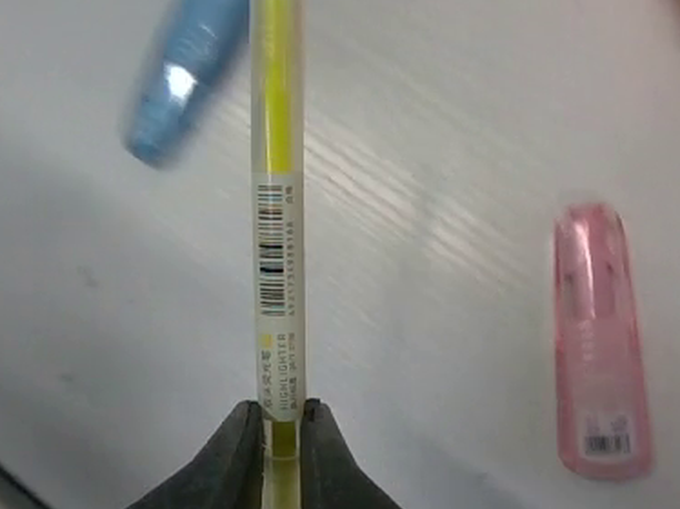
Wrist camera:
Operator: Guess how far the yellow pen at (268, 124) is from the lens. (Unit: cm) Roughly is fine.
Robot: Somewhere near 13 cm.
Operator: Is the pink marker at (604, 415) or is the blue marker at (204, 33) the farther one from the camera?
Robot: The blue marker is further.
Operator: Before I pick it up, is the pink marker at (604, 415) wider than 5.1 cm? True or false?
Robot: false
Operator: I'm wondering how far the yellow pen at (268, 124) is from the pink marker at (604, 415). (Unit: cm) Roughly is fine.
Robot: approx 15 cm
